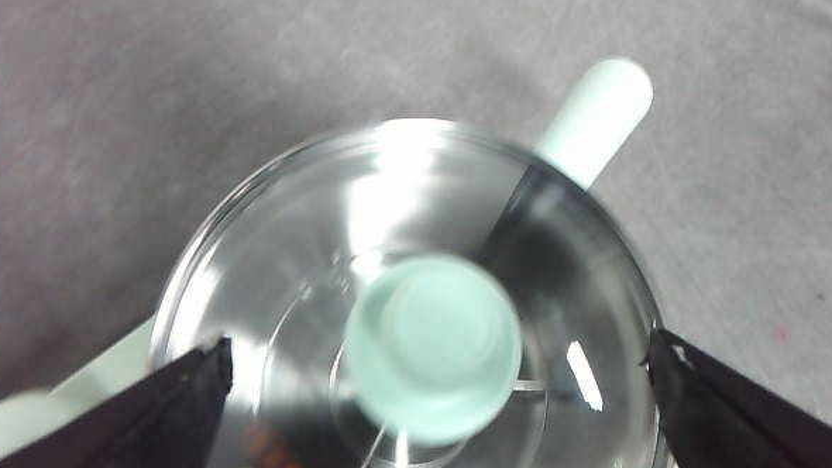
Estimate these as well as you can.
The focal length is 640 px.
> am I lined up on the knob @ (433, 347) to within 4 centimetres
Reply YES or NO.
YES
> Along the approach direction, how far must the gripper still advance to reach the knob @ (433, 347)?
2.8 centimetres forward.
